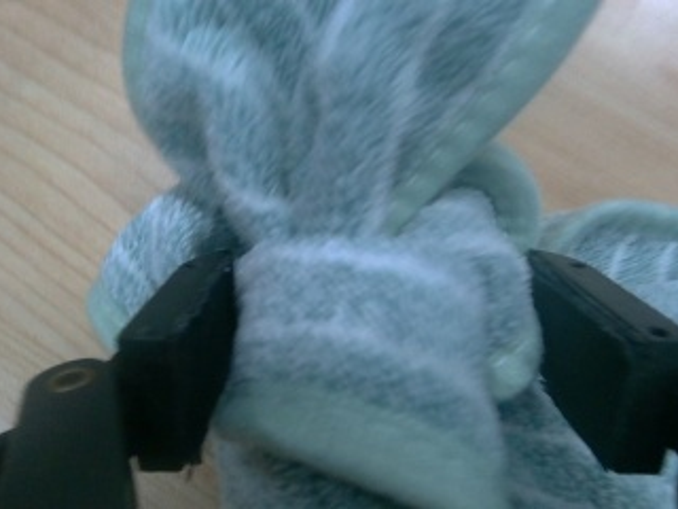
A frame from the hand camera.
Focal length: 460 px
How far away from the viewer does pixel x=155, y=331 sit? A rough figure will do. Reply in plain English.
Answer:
I'd estimate 7 centimetres.
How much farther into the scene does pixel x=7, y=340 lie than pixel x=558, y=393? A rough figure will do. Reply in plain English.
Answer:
by 4 centimetres
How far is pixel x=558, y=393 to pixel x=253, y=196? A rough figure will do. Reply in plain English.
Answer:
About 6 centimetres.
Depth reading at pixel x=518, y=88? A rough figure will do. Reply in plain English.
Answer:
I'd estimate 7 centimetres.
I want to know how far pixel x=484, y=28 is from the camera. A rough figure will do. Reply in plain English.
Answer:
Looks like 7 centimetres.
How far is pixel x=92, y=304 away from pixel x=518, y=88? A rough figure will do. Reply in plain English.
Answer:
Roughly 9 centimetres in a straight line.
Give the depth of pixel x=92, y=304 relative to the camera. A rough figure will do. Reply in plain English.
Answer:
Roughly 10 centimetres from the viewpoint.
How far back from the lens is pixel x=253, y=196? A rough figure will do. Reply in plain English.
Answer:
Somewhere near 8 centimetres.
